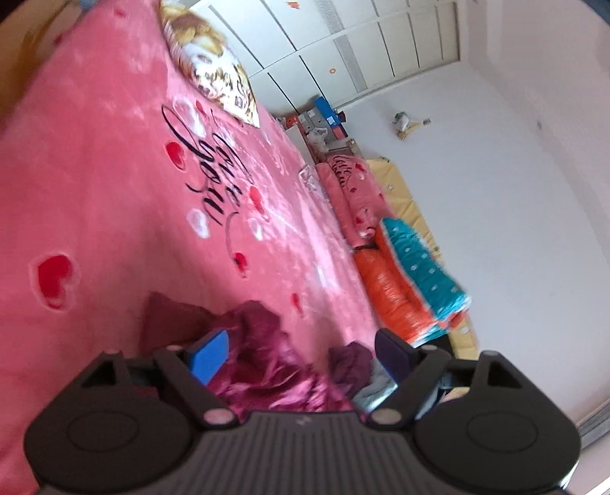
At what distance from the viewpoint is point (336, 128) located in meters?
2.280

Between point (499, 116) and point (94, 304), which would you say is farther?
point (499, 116)

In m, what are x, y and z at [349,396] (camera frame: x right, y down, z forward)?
(0.088, 0.250, 0.501)

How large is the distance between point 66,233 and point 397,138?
250.0 cm

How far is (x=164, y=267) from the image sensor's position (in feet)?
0.951

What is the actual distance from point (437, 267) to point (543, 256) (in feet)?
3.588

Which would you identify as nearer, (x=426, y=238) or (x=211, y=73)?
(x=211, y=73)

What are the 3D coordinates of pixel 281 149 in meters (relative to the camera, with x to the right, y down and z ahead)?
(-0.090, -0.498, 1.136)

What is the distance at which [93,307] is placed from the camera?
18.7 centimetres

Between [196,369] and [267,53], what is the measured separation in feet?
7.816

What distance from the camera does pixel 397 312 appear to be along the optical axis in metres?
1.351

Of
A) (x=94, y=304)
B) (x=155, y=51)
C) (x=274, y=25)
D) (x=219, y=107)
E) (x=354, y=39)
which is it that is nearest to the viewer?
(x=94, y=304)

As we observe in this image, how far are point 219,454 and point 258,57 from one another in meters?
2.418

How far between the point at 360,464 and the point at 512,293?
82.97 inches

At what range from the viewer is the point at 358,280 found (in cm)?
142.9

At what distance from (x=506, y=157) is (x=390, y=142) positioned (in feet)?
3.405

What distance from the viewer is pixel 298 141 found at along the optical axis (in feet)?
6.747

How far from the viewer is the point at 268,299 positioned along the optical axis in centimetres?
49.4

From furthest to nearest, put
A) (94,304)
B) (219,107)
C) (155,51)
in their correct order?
(219,107)
(155,51)
(94,304)

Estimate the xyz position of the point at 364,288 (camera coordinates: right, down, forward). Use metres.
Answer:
(0.329, 0.116, 1.496)

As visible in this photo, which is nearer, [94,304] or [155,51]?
[94,304]

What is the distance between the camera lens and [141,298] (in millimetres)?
243

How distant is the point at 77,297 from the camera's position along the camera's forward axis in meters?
0.174
